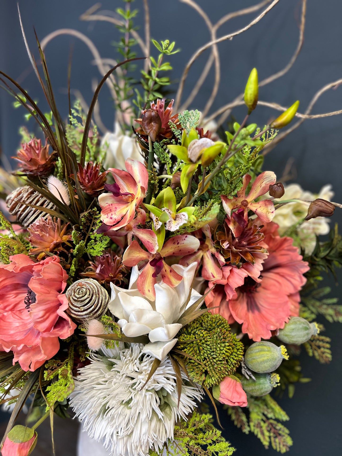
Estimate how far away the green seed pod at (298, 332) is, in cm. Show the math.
Edges: (278, 331), (319, 331)
True size ≈ 6.7 cm
Size in the image = 319 - 278 = 41 px
Focal length ≈ 300 px
Distance = focal length · true size / size in the image = 300 · 6.7 / 41 = 49.0 cm
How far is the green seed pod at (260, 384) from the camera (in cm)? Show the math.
Edges: (241, 383), (279, 383)
True size ≈ 6.0 cm
Size in the image = 279 - 241 = 38 px
Distance = focal length · true size / size in the image = 300 · 6.0 / 38 = 47.4 cm
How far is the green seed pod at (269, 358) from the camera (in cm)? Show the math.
Edges: (244, 356), (288, 356)
True size ≈ 6.6 cm
Size in the image = 288 - 244 = 44 px
Distance = focal length · true size / size in the image = 300 · 6.6 / 44 = 45.0 cm
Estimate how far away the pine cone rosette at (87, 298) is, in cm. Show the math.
Edges: (84, 278), (84, 324)
True size ≈ 6.2 cm
Size in the image = 324 - 278 = 46 px
Distance = focal length · true size / size in the image = 300 · 6.2 / 46 = 40.4 cm
